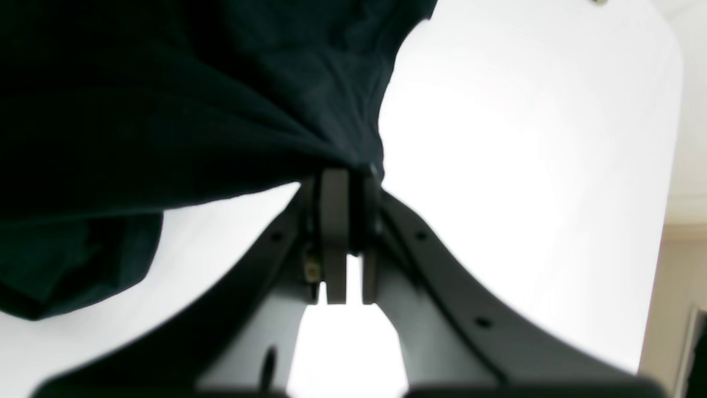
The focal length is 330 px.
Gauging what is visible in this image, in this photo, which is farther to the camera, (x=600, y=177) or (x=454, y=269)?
(x=600, y=177)

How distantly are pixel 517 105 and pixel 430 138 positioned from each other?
11.1 centimetres

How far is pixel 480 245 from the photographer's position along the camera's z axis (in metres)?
0.30

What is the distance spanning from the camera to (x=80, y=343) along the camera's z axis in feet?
0.59

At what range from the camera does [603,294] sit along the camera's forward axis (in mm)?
363

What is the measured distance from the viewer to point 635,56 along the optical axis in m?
0.43

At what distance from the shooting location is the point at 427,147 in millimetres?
282

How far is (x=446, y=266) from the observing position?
7.3 cm

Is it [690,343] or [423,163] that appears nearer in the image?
[423,163]

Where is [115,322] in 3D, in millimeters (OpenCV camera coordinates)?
(-135, 70, 185)

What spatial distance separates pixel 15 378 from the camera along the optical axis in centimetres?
16.7

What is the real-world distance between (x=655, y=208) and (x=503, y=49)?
296mm

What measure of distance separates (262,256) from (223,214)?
0.15m

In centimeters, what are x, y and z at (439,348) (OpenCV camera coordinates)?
(1.6, 2.9, 6.4)

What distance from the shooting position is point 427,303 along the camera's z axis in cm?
6.6

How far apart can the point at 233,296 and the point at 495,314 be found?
4.9 cm

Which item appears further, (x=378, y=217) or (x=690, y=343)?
(x=690, y=343)

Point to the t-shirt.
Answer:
(170, 94)
